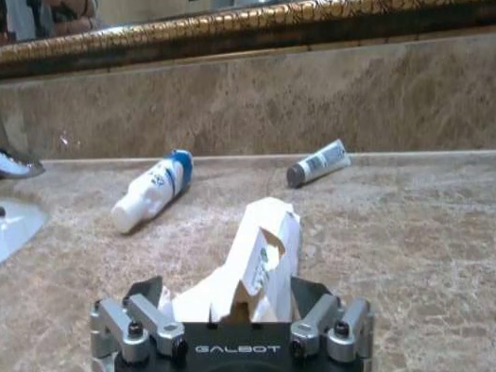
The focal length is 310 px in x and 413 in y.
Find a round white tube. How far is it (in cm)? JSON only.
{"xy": [152, 189], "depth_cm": 35.8}
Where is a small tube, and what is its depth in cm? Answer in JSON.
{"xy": [317, 162], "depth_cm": 41.2}
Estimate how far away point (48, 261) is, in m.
0.308
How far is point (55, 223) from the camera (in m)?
0.382
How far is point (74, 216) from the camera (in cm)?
39.2
